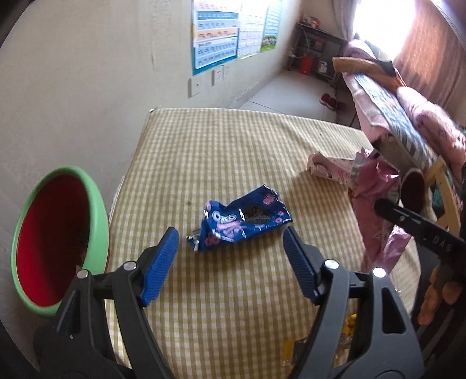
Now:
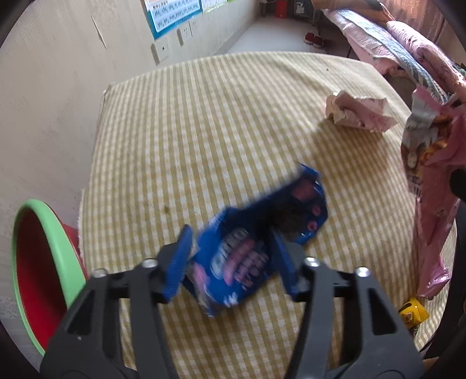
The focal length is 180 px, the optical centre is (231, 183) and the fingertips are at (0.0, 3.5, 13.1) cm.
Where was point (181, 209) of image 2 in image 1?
[199, 205]
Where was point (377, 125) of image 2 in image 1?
[343, 178]
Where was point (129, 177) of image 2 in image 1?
[166, 178]
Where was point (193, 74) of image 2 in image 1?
[221, 120]
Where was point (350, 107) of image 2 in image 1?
[322, 163]
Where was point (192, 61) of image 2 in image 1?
[222, 109]
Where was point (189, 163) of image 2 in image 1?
[209, 180]
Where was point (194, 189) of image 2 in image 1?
[209, 195]
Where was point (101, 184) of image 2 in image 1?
[142, 176]
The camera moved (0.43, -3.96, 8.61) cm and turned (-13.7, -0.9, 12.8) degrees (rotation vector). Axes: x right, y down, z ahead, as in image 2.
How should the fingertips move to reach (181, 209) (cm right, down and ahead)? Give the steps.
Match in image 1: (199, 205)
Lens distortion: small
Without the rotation = (199, 205) rotated by (13.7, 0.9, -12.8) degrees = (203, 168)
Shift in y = 168 − 209 = -41 px
Pixels from centre = 168 − 183 = -15 px
Depth = (focal length × move down − pixels from centre × move ahead) / shift = (180 × (-3.96) − (-15) × 8.61) / (-41) = (-712.8 − (-129.15)) / (-41) = -583.65 / (-41) = 14.2 cm
Right of the camera ≈ -4.1 cm
Down from the camera ≈ 2.1 cm
From the fingertips = (right, down, depth) − fingertips = (-4.1, 2.1, 14.2) − (0.0, 3.5, 13.1) = (-4.1, -1.4, 1.1) cm
Would the fingertips close on that exact spot? no
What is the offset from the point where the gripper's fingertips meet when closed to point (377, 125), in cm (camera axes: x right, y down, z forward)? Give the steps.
Match in image 1: (343, 178)
Lens distortion: too large to triangulate
Depth by eye ≈ 14.8 cm
Right of the camera ≈ 16.7 cm
Down from the camera ≈ -6.6 cm
From the fingertips = (right, down, depth) − fingertips = (16.7, -6.6, 14.8) − (0.0, 3.5, 13.1) = (16.7, -10.1, 1.7) cm
Would the fingertips close on that exact spot? no
